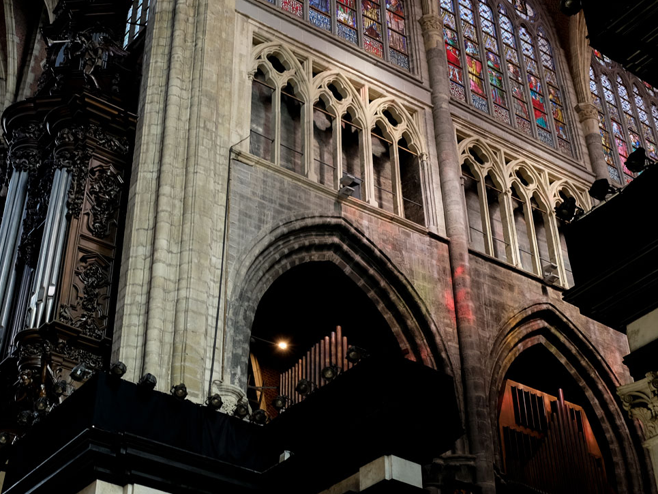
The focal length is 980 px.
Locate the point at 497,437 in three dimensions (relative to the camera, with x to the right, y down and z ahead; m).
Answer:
(2.43, 2.75, 14.41)

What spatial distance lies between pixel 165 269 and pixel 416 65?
825cm

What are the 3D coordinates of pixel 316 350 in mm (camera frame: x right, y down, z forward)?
(-167, 1372, 13078)

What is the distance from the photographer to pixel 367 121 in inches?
634

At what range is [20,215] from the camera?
14.2m

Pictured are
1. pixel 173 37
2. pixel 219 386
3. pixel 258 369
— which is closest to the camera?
pixel 219 386

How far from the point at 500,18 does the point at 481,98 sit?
3307 mm

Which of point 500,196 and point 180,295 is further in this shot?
point 500,196

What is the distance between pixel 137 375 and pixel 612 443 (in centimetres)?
901

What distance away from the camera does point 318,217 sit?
558 inches

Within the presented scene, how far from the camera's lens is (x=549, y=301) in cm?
1674

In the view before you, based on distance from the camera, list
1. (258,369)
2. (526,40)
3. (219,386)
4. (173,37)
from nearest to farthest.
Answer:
1. (219,386)
2. (173,37)
3. (258,369)
4. (526,40)

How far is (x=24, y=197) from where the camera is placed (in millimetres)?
14352

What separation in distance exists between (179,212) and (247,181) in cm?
168

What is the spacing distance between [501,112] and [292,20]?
17.0 feet

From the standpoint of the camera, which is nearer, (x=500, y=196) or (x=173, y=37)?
(x=173, y=37)

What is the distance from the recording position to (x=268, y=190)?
13.7 m

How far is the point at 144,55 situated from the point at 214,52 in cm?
116

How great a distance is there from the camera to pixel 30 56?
67.6ft

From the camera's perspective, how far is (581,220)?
8.57 metres

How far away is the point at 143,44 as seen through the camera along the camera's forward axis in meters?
14.8

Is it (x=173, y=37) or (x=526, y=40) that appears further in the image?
(x=526, y=40)

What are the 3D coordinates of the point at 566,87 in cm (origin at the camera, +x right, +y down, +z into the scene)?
(512, -345, 2143)
